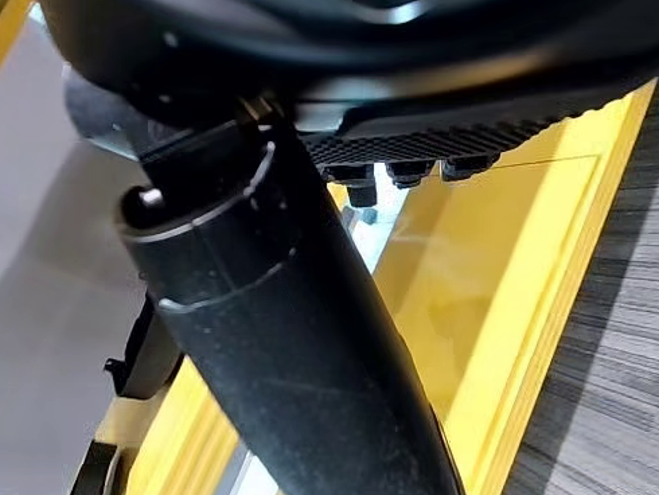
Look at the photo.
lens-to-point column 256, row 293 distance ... 6.3 centimetres
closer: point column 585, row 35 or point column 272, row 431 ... point column 585, row 35
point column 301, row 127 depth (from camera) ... 6.7 centimetres
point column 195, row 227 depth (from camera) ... 5.8 centimetres
